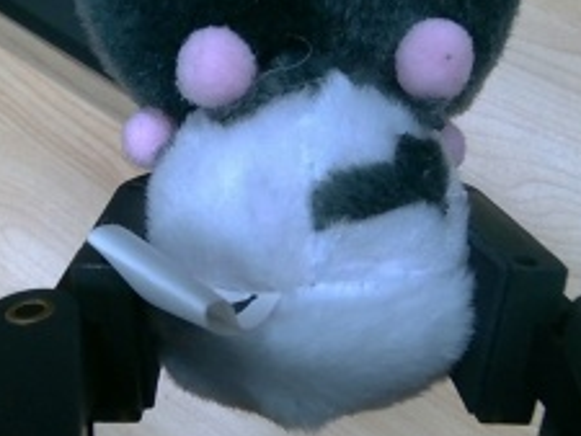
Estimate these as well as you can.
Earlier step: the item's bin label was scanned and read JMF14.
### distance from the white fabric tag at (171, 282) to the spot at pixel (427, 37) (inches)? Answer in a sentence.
It comes to 1.7 inches.

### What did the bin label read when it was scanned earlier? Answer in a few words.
JMF14

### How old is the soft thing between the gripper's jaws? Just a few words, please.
Can't tell from the photo.

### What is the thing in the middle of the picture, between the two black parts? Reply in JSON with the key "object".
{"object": "plush toy"}

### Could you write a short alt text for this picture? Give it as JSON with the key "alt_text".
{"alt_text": "A fuzzy toy seen close up between black gripper parts, above a light wood-grain surface."}

